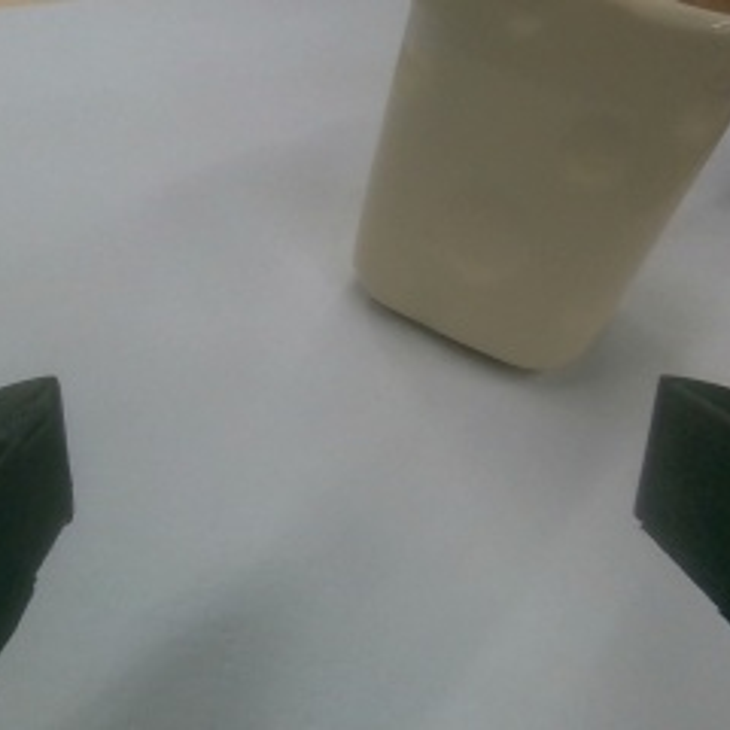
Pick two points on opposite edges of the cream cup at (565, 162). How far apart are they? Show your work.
Real span ≈ 7.8 cm
Edge pixels: (386, 117), (687, 193)
Span in the image = √((687 − 386)² + (193 − 117)²) = 310 px
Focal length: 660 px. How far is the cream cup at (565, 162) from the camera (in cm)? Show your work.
Distance = focal length × real span / span in the image = 660 × 7.8 / 310 = 16.6 cm
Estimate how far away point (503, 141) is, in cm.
16.3
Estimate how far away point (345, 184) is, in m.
0.282
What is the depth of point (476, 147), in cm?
16.8
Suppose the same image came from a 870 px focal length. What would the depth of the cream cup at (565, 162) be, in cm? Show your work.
Distance = focal length × real span / span in the image = 870 × 7.8 / 310 = 21.9 cm
